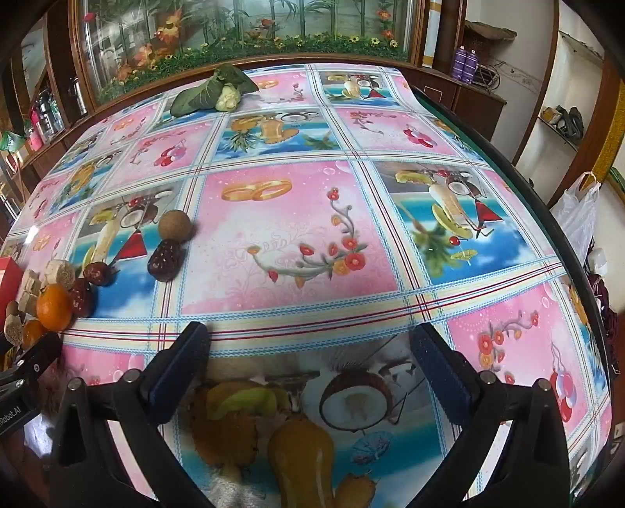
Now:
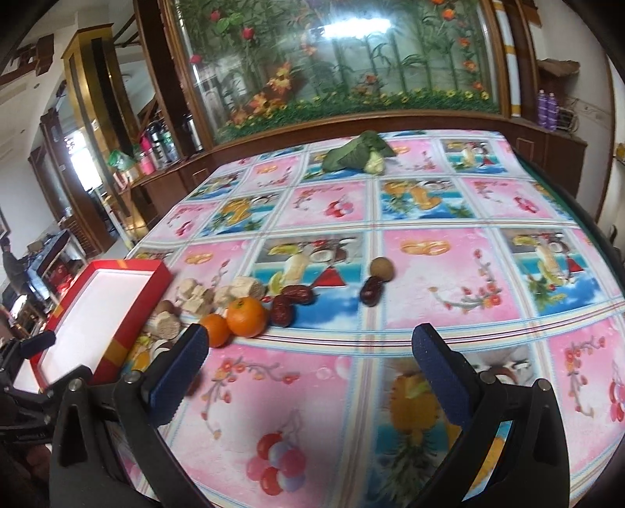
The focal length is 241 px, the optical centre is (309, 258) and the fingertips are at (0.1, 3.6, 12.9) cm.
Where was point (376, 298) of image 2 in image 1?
[170, 270]
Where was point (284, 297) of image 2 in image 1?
[82, 279]
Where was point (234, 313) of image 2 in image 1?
[42, 305]
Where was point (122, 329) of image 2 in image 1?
out of view
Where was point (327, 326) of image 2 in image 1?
[122, 313]
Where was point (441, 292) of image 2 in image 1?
[266, 254]
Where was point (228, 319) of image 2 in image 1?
[38, 313]
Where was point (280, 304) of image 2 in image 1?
[76, 289]
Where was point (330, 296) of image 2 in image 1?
[129, 271]
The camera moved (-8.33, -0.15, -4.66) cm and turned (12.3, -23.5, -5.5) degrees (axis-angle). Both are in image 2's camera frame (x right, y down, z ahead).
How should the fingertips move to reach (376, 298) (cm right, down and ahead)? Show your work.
Match in image 1: (170, 270)
Lens distortion: too large to triangulate
Depth by eye ~ 18.9 cm
Right of the camera ~ 5.4 cm
Down from the camera ~ 3.3 cm
From the fingertips = (right, down, depth) - fingertips = (5.4, 3.3, 18.9) - (0.1, 3.6, 12.9) = (5.3, -0.3, 6.0) cm
Would the fingertips close on that exact spot? no
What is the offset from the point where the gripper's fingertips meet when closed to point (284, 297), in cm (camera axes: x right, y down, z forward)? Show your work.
Match in image 1: (82, 279)
Lens distortion: too large to triangulate
Depth by eye ~ 20.7 cm
Right of the camera = (x - centre x) * depth / focal length = (284 - 309) * 20.7 / 241 = -2.1 cm
Down from the camera = (y - centre y) * depth / focal length = (297 - 258) * 20.7 / 241 = 3.3 cm
From the fingertips = (right, down, depth) - fingertips = (-2.1, 3.3, 20.7) - (0.1, 3.6, 12.9) = (-2.2, -0.3, 7.8) cm
Would the fingertips close on that exact spot? no
